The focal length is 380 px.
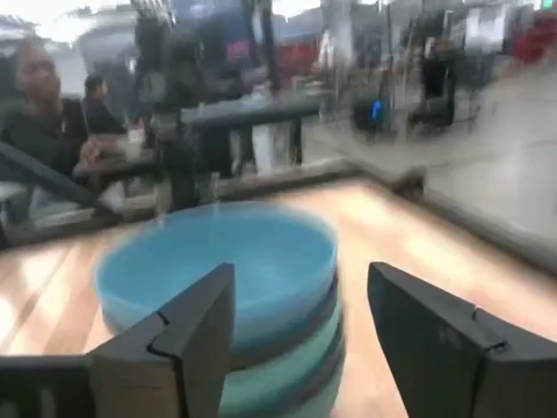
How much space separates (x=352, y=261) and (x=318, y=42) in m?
4.297

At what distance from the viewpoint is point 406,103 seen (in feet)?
13.830

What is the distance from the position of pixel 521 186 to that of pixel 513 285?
2901mm

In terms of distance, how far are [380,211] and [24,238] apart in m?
0.650

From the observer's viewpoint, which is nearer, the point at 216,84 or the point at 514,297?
the point at 514,297

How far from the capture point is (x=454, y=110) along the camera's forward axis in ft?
13.657

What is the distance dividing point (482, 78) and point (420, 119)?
31.20 inches

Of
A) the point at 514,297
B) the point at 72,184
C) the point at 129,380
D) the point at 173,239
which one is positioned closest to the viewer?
the point at 129,380

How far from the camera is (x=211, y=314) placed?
0.077 metres

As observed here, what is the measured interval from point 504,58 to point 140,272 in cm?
509.1

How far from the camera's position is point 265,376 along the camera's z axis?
18.4cm

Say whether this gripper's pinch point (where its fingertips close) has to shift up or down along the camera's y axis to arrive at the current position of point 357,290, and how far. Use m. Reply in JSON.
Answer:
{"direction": "down", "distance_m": 0.075}

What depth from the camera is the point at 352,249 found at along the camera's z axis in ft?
1.735

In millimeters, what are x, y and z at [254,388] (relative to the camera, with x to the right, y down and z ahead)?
(-12, 88, 184)

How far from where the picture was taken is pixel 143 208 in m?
0.737

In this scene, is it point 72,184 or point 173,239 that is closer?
point 173,239

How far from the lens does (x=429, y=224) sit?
0.570 metres

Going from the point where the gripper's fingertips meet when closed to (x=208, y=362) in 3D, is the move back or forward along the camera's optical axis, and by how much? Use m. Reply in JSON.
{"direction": "back", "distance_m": 0.035}

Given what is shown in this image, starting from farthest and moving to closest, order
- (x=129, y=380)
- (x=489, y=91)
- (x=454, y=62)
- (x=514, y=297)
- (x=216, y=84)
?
1. (x=489, y=91)
2. (x=454, y=62)
3. (x=216, y=84)
4. (x=514, y=297)
5. (x=129, y=380)

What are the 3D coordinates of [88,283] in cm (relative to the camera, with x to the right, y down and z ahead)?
(-27.1, 10.7, 52.4)

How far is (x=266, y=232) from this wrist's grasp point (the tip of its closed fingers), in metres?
0.173

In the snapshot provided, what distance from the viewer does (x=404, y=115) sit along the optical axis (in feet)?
13.949

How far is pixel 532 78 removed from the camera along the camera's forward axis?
429.0 cm

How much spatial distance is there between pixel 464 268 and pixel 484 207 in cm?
249.6

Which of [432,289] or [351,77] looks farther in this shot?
[351,77]

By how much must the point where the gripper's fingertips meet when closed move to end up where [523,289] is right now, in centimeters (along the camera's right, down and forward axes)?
(25.0, 6.5, 28.9)

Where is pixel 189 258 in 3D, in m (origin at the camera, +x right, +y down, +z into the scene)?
(-0.066, 0.037, 0.277)
